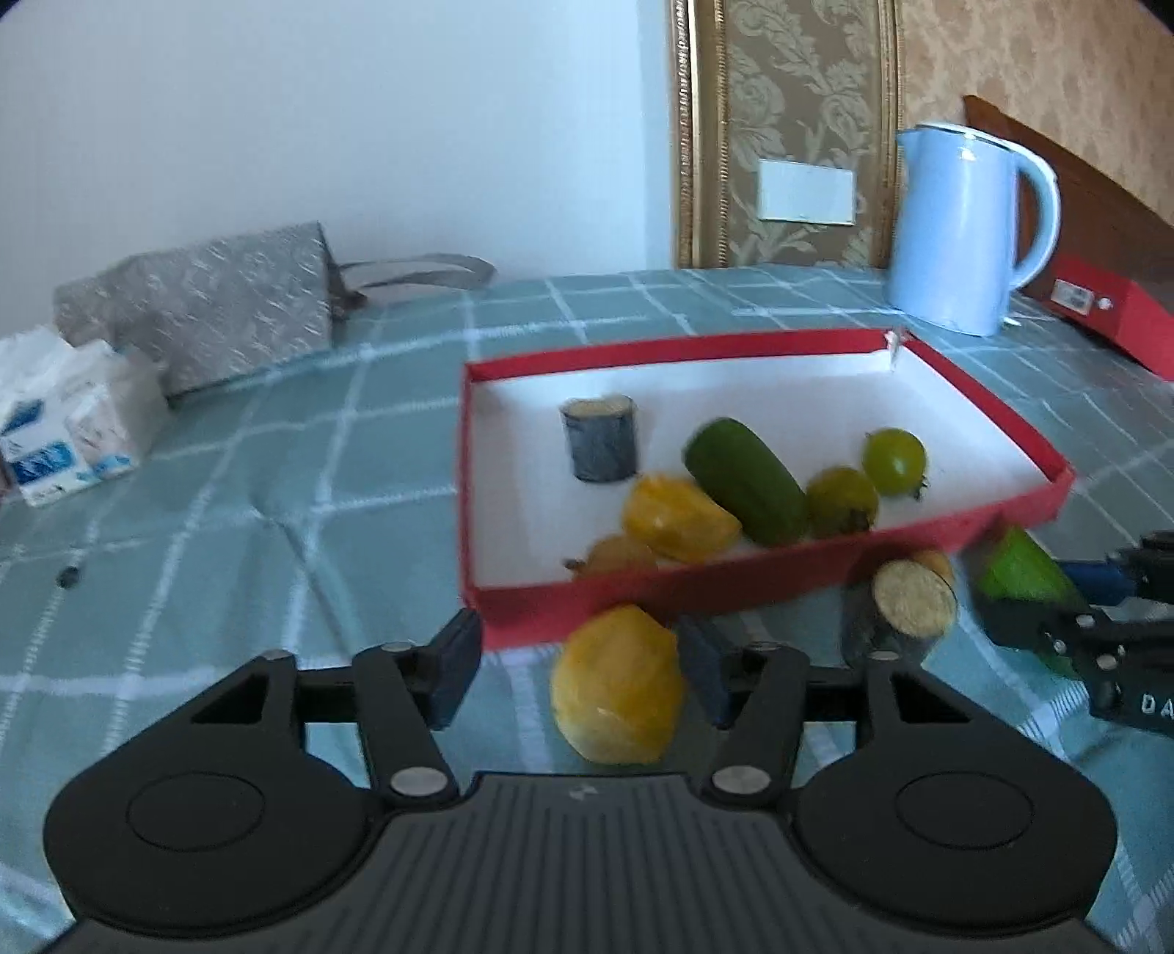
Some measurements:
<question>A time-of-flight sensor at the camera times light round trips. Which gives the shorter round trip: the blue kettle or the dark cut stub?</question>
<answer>the dark cut stub</answer>
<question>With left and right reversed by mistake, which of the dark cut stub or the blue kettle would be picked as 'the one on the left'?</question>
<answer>the blue kettle</answer>
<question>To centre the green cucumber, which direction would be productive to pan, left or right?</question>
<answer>right</answer>
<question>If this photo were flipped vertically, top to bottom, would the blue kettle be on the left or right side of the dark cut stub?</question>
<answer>right</answer>
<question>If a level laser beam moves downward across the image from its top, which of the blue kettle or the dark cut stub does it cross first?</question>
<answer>the blue kettle</answer>
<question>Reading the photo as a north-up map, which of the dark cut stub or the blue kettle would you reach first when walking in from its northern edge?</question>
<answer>the blue kettle</answer>
